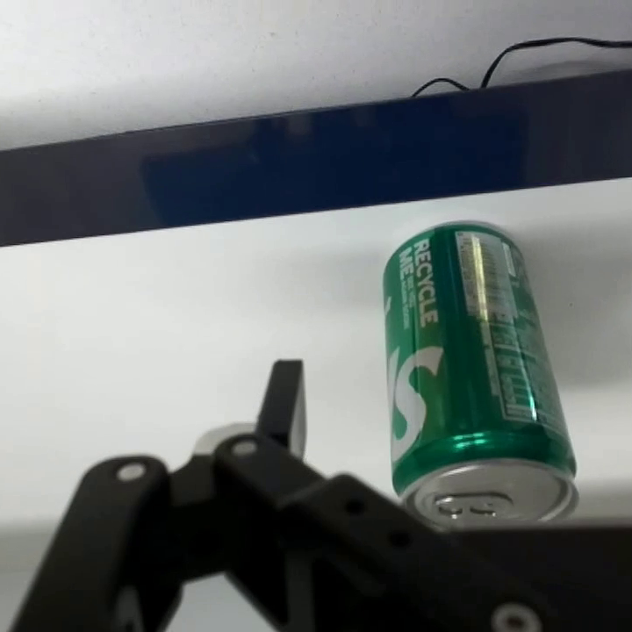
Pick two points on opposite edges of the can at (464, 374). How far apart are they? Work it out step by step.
Real span ≈ 5.4 cm
Edges: (387, 379), (551, 369)
Apparent span = √((551 - 387)² + (379 - 369)²) = 164 px
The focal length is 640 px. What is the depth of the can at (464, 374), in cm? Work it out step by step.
Depth = focal length · real span / apparent span = 640 · 5.4 / 164 = 21.1 cm
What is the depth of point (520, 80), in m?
0.890
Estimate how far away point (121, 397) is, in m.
0.331
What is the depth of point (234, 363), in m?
0.309
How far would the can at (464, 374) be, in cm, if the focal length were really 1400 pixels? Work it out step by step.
Depth = focal length · real span / apparent span = 1400 · 5.4 / 164 = 46.1 cm
